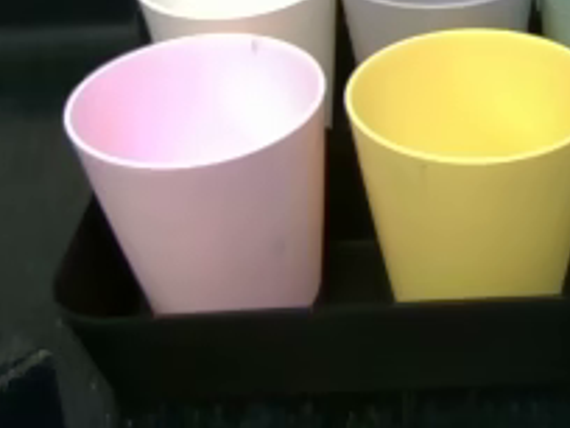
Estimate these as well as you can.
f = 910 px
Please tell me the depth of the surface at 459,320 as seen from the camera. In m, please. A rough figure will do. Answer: Depth: 0.26m.
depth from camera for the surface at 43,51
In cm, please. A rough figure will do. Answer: 53cm from the camera.
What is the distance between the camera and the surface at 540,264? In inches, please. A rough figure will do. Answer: I'd estimate 10in.
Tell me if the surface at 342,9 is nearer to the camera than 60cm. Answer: Yes.
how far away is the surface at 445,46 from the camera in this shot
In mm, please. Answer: 287mm or so.
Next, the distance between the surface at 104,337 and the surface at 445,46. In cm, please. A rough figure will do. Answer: Roughly 14cm.
